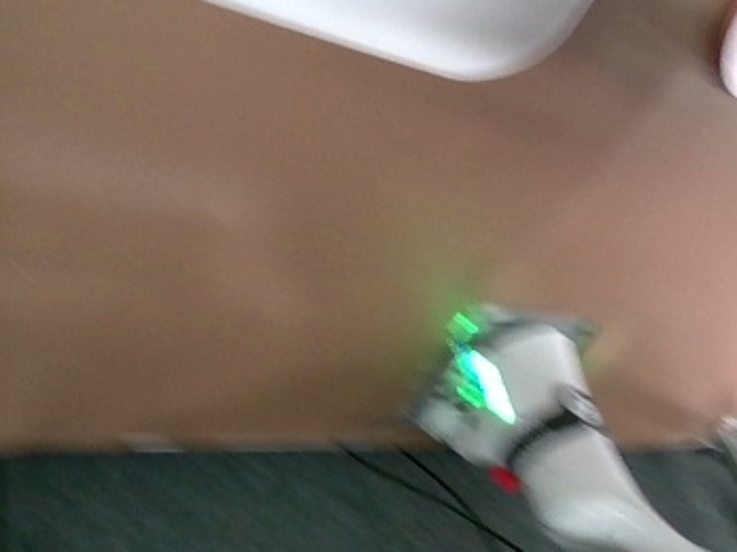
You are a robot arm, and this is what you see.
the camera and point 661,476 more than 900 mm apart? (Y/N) Y
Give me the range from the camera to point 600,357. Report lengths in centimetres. That's 112.8 cm.
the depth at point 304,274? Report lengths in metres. Estimated at 0.817 m.
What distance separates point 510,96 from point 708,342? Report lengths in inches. approx 26.4 in
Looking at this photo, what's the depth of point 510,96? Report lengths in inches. Somewhere near 28.2 in.
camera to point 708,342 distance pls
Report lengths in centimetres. I'd estimate 119.7 cm.
